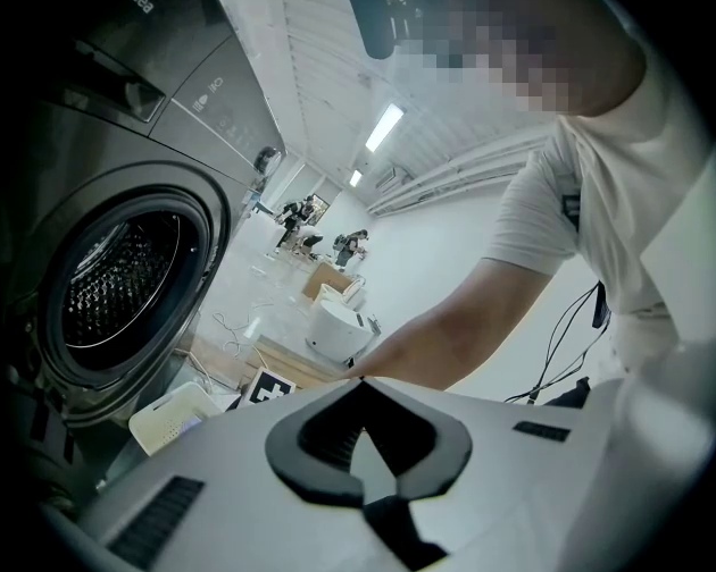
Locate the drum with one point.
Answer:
(123,282)

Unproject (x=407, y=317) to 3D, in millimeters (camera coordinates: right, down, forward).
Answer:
(476, 301, 1598)

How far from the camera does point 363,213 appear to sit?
15.232 feet

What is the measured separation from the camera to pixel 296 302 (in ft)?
7.395

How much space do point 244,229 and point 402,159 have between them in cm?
300.2

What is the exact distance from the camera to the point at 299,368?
1.199 metres

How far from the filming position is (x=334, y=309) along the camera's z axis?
5.628ft

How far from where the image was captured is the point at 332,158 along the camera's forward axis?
388.7cm

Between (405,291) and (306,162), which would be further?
(306,162)

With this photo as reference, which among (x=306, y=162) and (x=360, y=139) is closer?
(x=360, y=139)

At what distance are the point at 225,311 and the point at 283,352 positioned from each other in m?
0.625

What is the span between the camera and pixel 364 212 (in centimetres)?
464.4

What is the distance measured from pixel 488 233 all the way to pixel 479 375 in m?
1.199

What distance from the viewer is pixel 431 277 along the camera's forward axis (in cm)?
164.0

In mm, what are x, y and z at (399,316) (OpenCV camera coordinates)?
(422, 306, 1698)

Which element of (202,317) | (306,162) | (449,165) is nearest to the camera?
(202,317)

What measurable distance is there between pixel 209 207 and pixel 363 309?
89.43 inches

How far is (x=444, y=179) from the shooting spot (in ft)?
6.136
